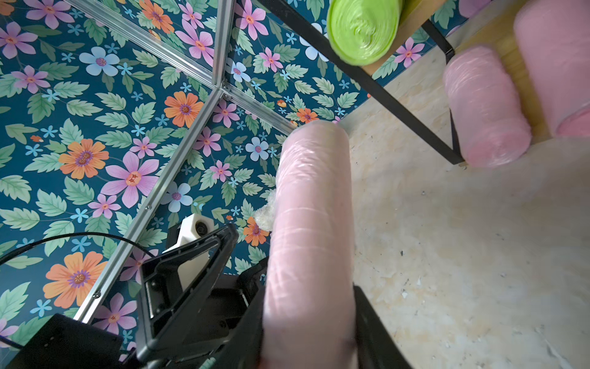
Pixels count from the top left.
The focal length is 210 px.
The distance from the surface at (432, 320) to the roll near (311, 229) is 0.208 meters.
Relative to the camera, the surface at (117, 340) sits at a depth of 0.180 meters.
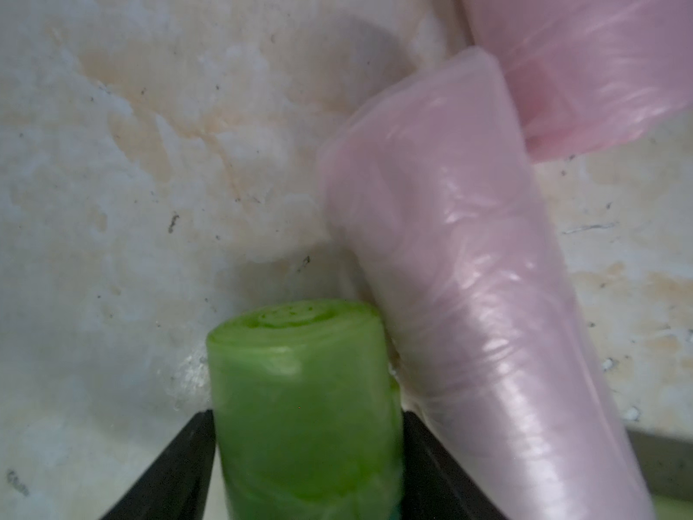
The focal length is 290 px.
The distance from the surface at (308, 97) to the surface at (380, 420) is 0.100 meters.
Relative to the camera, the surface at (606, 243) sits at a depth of 0.129 meters.
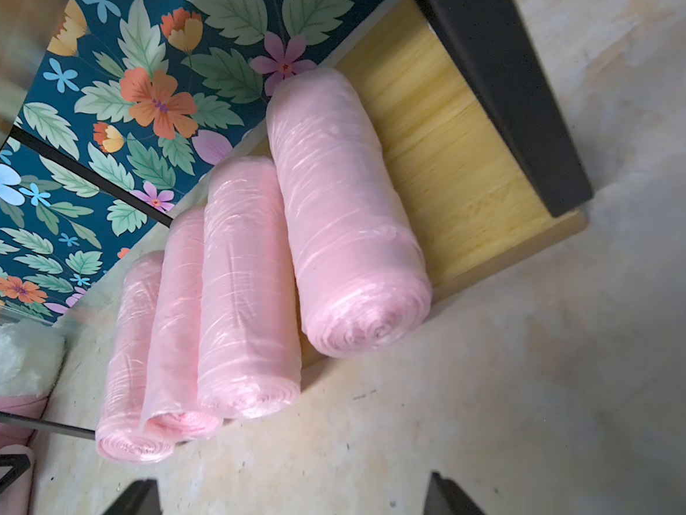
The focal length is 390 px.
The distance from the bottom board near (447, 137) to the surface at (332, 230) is 0.081 meters.
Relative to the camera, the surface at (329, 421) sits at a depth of 0.182 meters.
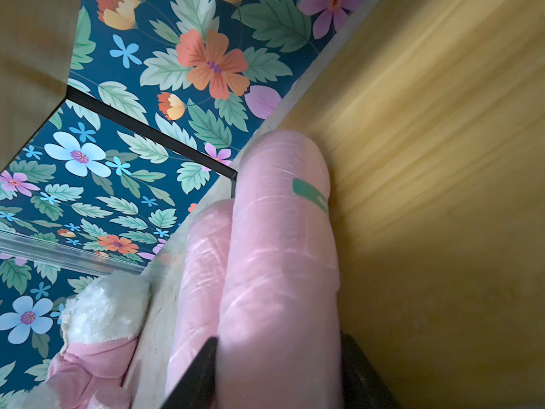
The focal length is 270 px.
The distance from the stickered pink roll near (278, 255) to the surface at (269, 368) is 0.033 meters.
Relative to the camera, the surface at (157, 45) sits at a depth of 0.281 meters.
